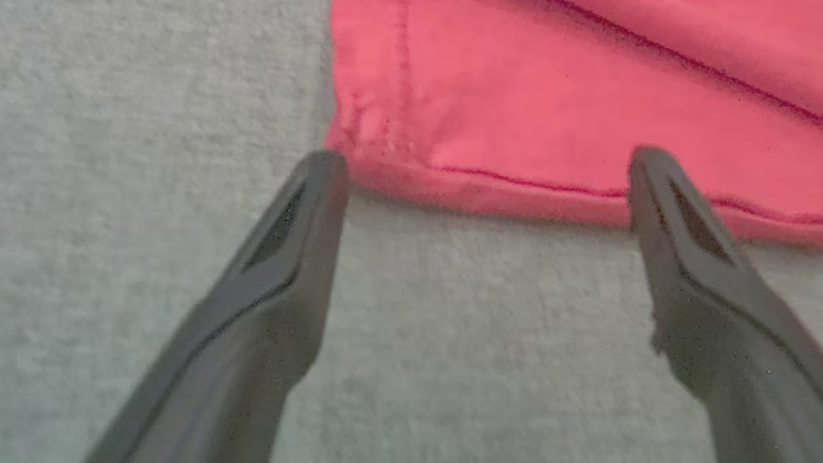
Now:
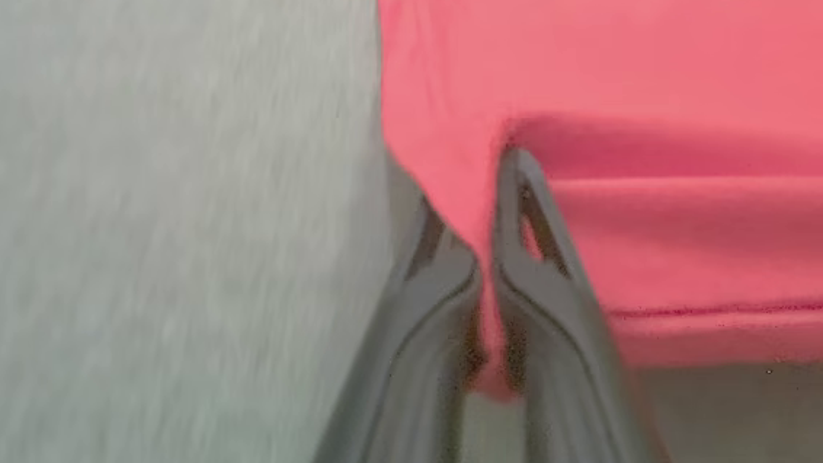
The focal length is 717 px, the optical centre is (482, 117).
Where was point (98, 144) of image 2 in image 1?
out of view
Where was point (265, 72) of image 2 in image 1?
out of view
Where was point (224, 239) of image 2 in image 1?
out of view
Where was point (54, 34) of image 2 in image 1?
out of view
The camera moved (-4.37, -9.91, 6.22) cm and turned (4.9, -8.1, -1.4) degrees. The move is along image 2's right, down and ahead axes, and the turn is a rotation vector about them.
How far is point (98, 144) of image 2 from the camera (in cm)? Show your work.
Same point in image 1: out of view, so can't triangulate
Depth ≈ 16.4 cm
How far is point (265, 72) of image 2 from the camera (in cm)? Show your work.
Same point in image 1: out of view, so can't triangulate
Depth ≈ 19.5 cm
